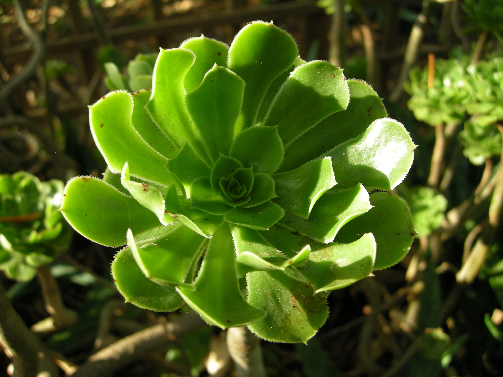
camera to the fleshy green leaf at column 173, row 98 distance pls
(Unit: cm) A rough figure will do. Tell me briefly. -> Somewhere near 26 cm.
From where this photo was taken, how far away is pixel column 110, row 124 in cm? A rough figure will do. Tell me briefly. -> The depth is 25 cm.
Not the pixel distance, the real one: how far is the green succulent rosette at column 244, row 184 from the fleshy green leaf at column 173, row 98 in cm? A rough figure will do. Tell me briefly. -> ~5 cm
